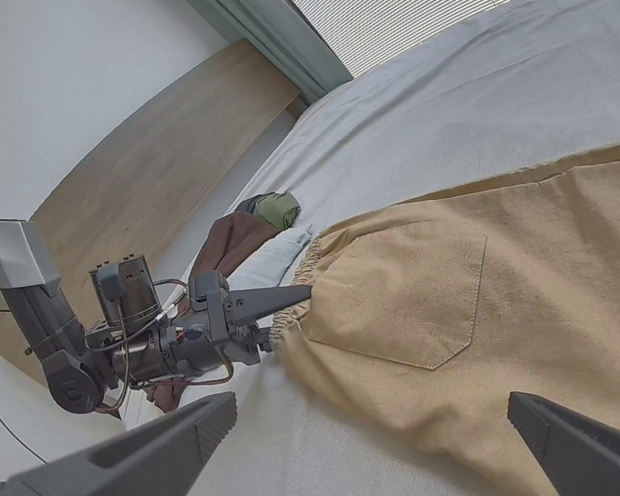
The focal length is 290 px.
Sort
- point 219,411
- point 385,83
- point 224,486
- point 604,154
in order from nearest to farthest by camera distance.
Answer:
1. point 219,411
2. point 604,154
3. point 224,486
4. point 385,83

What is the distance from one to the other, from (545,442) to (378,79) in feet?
3.364

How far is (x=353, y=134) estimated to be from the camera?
0.626m

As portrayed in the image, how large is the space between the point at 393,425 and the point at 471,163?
0.907 ft

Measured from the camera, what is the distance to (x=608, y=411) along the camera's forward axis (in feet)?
0.288

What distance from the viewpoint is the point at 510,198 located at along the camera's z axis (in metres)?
0.205

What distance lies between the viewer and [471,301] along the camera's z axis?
0.168 metres

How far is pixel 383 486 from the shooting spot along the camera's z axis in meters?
0.159

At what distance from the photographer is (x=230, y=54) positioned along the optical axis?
1.182 metres

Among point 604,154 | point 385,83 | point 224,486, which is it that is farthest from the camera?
point 385,83

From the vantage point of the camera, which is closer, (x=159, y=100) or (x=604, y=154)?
(x=604, y=154)

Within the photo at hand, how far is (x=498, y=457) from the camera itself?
0.356ft

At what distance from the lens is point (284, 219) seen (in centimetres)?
52.6

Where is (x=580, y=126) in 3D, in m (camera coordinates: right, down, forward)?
(0.255, -0.122, 0.196)

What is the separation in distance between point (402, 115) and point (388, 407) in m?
0.511

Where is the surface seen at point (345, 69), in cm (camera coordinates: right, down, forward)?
(13.1, -79.8, 119.1)

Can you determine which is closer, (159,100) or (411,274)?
(411,274)

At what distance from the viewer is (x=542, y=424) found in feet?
0.185

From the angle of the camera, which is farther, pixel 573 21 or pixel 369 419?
pixel 573 21

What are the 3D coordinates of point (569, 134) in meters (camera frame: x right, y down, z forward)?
(0.243, -0.112, 0.202)

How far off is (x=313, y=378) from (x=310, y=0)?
4.660 feet

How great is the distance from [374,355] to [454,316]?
0.209 feet

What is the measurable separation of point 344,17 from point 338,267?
49.56 inches
